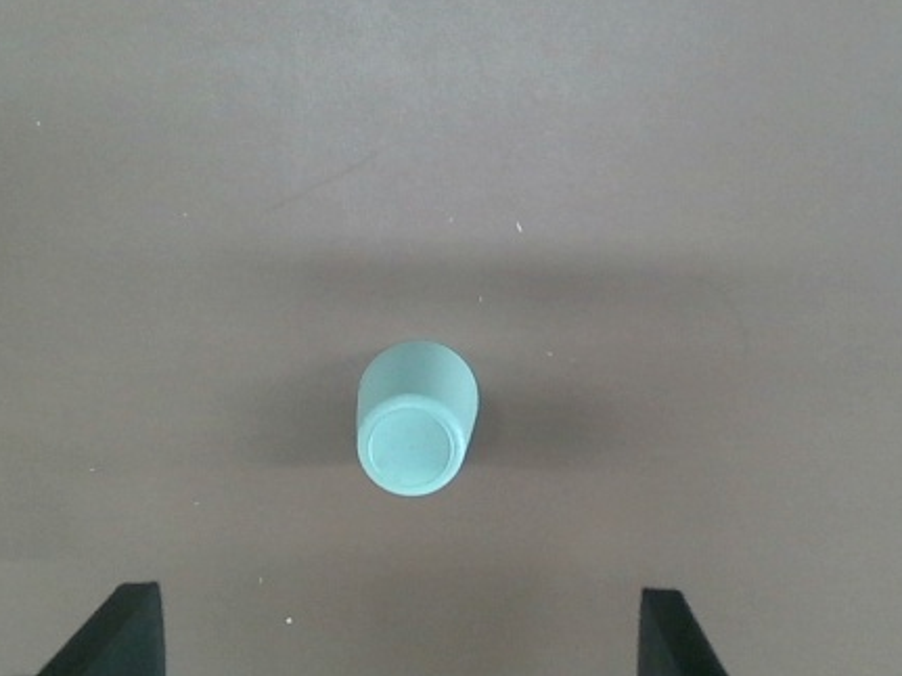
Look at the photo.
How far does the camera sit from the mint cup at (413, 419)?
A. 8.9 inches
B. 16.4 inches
B.
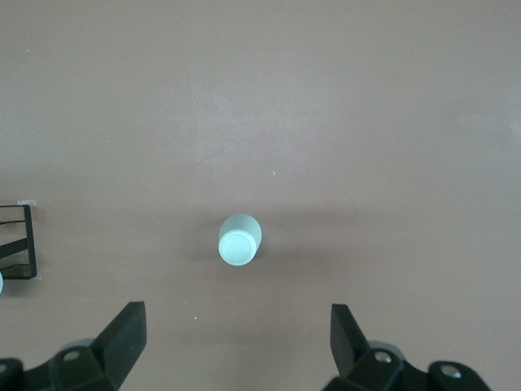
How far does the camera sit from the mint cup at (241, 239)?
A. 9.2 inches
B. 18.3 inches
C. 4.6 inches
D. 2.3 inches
B.
